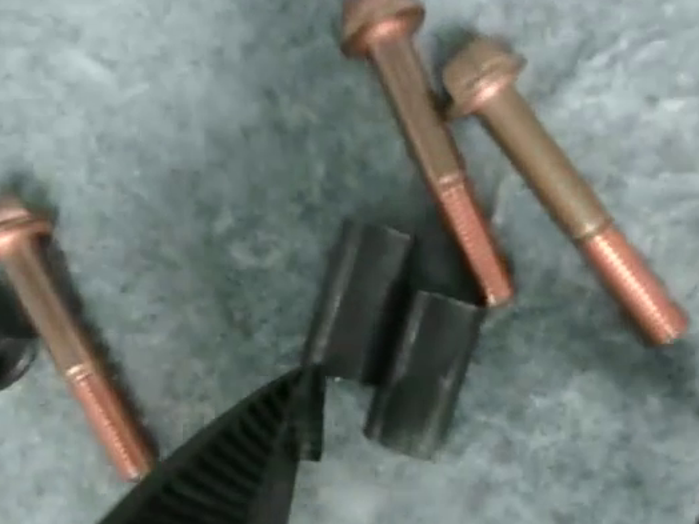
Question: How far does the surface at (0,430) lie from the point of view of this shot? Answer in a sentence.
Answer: The camera is 0.16 meters from the surface at (0,430).

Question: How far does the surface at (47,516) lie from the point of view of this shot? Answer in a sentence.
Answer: The camera is 0.15 meters from the surface at (47,516).

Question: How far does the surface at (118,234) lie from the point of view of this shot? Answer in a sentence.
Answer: The camera is 0.15 meters from the surface at (118,234).

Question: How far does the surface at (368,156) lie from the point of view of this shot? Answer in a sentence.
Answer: The camera is 0.14 meters from the surface at (368,156).

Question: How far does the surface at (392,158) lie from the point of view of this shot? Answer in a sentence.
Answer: The camera is 0.14 meters from the surface at (392,158).

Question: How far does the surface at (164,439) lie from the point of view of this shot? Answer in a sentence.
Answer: The camera is 0.15 meters from the surface at (164,439).

